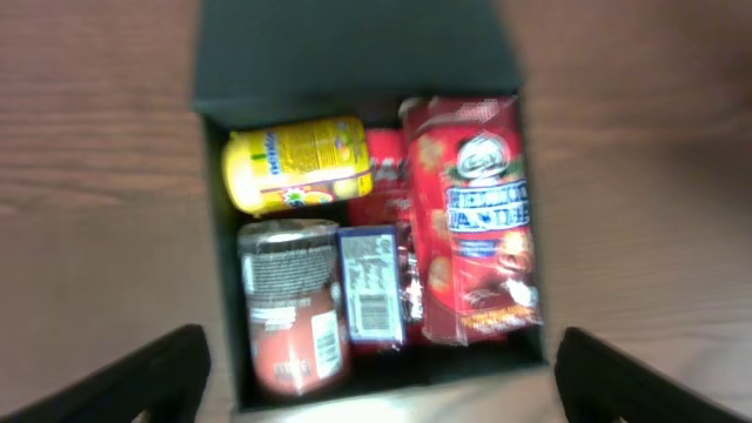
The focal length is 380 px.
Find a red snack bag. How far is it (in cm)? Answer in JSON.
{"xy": [468, 188], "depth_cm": 22.5}
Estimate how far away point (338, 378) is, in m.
0.24
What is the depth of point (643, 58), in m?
0.33
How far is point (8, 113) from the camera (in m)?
0.28
